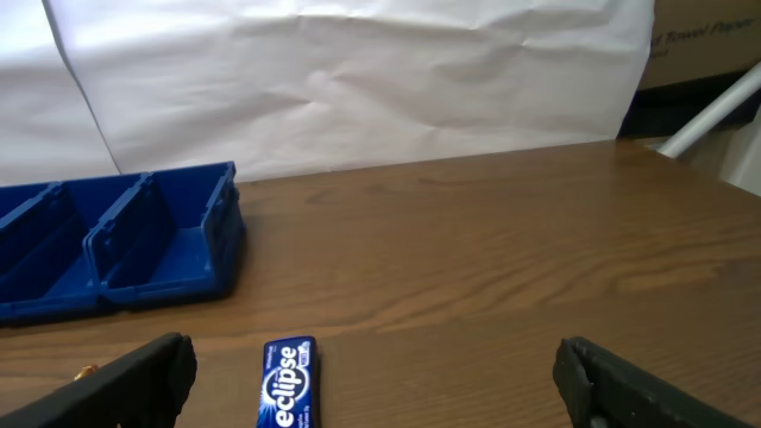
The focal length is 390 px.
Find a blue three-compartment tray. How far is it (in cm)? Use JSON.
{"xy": [117, 241], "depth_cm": 35.7}
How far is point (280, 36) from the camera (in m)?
0.506
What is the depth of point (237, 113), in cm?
54.9
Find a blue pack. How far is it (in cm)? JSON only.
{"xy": [289, 409], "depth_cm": 24.6}
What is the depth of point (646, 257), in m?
0.387
